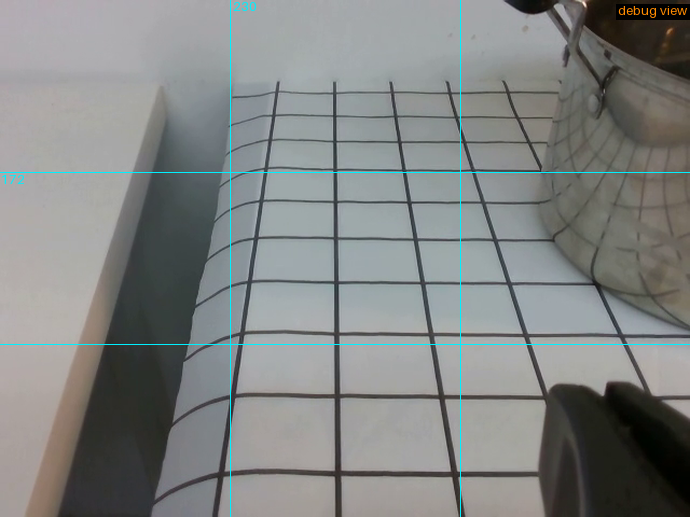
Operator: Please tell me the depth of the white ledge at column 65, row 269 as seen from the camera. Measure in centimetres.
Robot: 38.6 cm.
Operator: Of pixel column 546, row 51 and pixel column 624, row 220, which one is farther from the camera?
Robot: Pixel column 546, row 51.
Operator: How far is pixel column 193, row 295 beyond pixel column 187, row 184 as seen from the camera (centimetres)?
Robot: 10.8 cm.
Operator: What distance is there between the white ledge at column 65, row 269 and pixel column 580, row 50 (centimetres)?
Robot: 30.7 cm.
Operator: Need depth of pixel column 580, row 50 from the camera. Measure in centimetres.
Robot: 32.1 cm.
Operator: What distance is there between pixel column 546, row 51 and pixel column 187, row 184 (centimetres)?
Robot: 35.9 cm.
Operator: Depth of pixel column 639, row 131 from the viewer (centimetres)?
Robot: 30.4 cm.
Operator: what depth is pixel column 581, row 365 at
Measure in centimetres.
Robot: 32.6 cm.
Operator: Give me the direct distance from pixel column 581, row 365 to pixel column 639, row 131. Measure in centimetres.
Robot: 11.6 cm.
